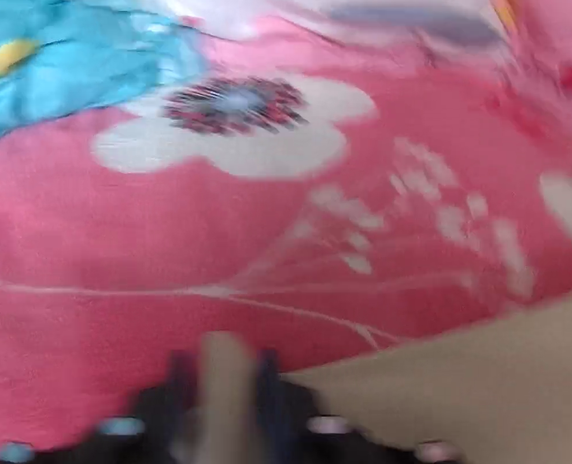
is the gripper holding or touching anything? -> There's a blurry tan strip between the dark gripper parts, but I can't tell whether it's being held or is just behind them.
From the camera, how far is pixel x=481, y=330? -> 12.8 centimeters
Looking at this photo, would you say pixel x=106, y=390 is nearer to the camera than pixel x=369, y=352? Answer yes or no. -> yes
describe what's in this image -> A blurry close-up of pink fabric with a white flower and branch pattern, with a crinkled blue item at the top left, a plain tan surface at the bottom right, and dark gripper parts along the bottom edge.
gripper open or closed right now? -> Looks partly open, but blurry
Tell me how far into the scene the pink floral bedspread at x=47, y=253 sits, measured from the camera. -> 14.1 centimeters
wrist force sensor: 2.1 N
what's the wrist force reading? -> The wrist force sensor reads 2.1 N.
